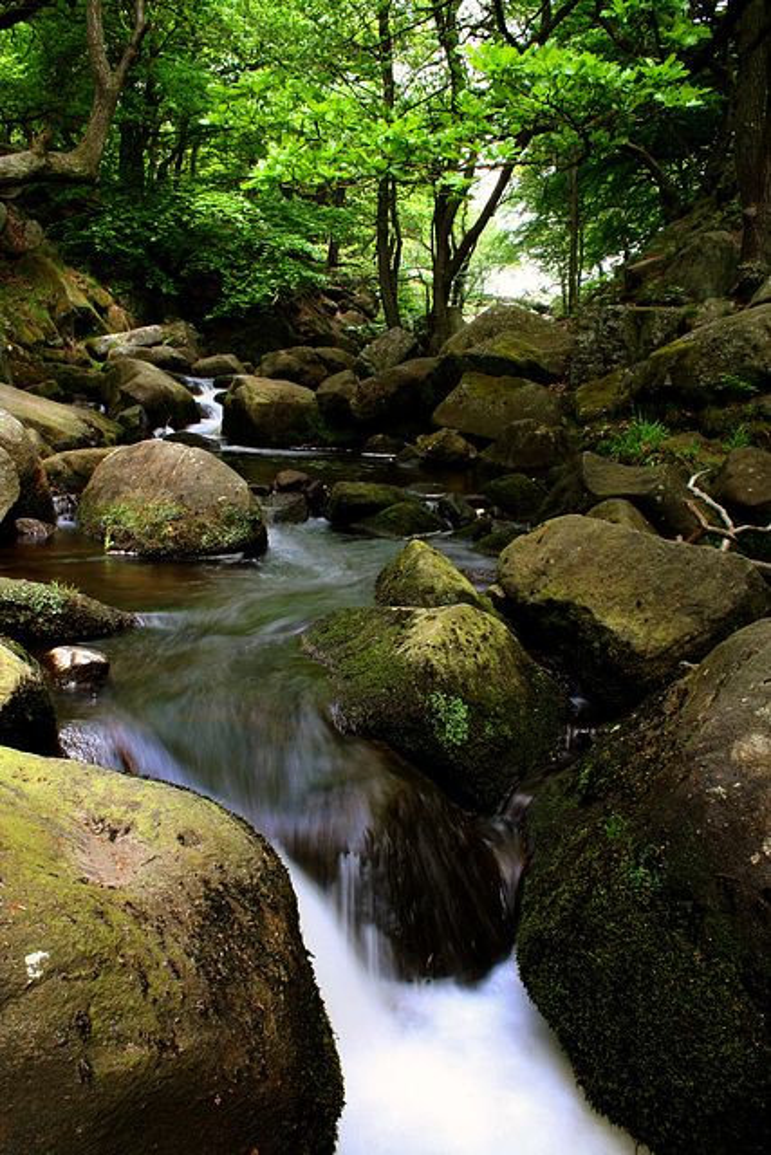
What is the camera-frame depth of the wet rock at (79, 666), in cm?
352.7
